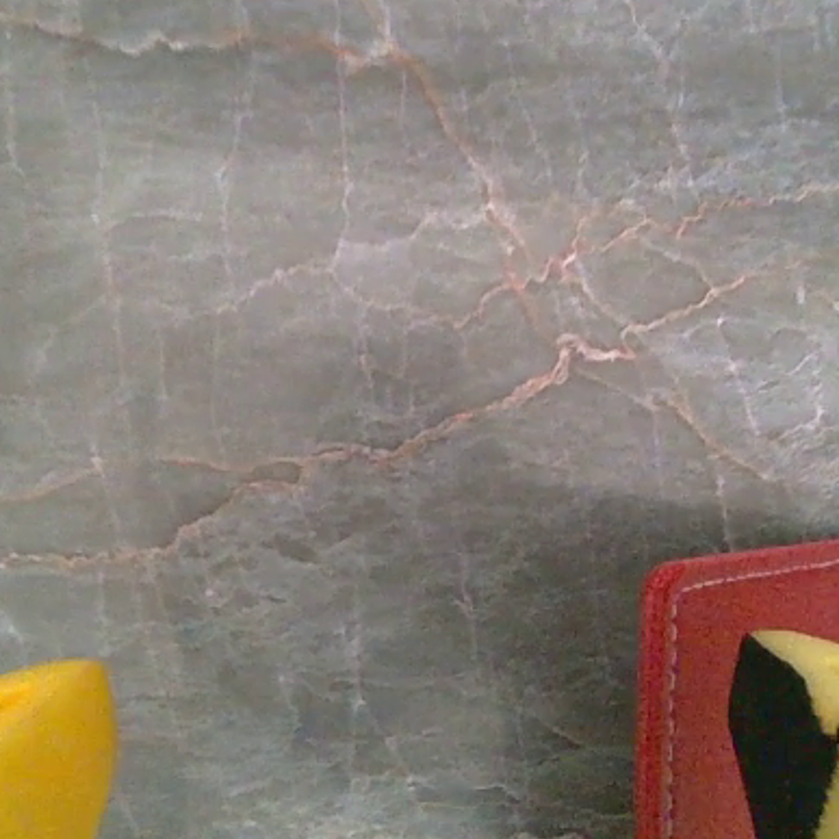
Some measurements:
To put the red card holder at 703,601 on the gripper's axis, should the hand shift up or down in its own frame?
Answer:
Down.
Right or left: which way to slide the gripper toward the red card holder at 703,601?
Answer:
Right.
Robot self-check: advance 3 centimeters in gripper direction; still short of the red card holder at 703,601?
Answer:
Yes.
